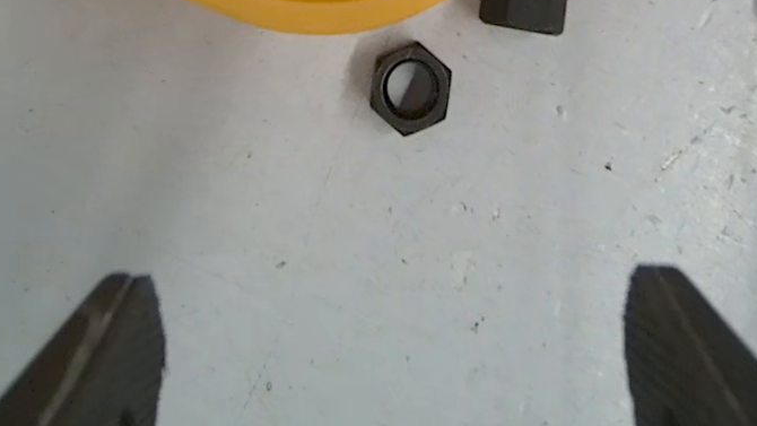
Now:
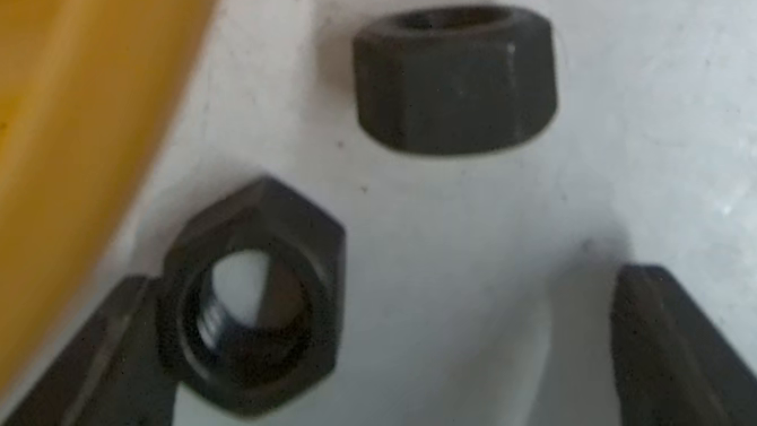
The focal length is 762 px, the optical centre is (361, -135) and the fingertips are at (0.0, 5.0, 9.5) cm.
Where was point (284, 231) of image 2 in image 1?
[434, 56]
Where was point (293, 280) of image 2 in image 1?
[430, 79]
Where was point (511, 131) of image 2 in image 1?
[545, 27]
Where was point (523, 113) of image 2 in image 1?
[553, 23]
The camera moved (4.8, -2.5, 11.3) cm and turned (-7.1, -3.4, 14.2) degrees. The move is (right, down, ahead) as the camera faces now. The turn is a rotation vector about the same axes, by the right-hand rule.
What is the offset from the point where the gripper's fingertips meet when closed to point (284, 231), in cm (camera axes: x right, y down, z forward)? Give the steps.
Match in image 1: (434, 56)
Lens distortion: small
With the camera's turn undone = (434, 56) rotated by (7.1, 3.4, -14.2) degrees = (510, -68)
Shift in y = -68 − 231 = -299 px
Pixels from centre = -68 − (-135) = 67 px
Depth = (focal length × move down − pixels from centre × move ahead) ÷ shift = (762 × (-2.5) − 67 × 11.3) ÷ (-299) = (-1905 − 757.1) ÷ (-299) = -2662.1 ÷ (-299) = 8.9 cm
Right of the camera ≈ -0.9 cm
Down from the camera ≈ 4.0 cm
Offset = (right, down, depth) − fingertips = (-0.9, 4.0, 8.9) − (0.0, 5.0, 9.5) = (-0.9, -1.0, -0.6) cm
Would the fingertips close on that exact spot? maybe
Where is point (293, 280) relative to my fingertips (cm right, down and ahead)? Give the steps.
Match in image 1: (430, 79)
Lens distortion: small
With the camera's turn undone = (430, 79) rotated by (7.1, 3.4, -14.2) degrees = (511, -46)
Shift in y = -46 − 280 = -326 px
Pixels from centre = -46 − (-135) = 89 px
Depth = (focal length × move down − pixels from centre × move ahead) ÷ shift = (762 × (-2.5) − 89 × 11.3) ÷ (-326) = (-1905 − 1005.7) ÷ (-326) = -2910.7 ÷ (-326) = 8.9 cm
Right of the camera ≈ -0.8 cm
Down from the camera ≈ 4.6 cm
Offset = (right, down, depth) − fingertips = (-0.8, 4.6, 8.9) − (0.0, 5.0, 9.5) = (-0.8, -0.4, -0.6) cm
Would the fingertips close on that exact spot? yes
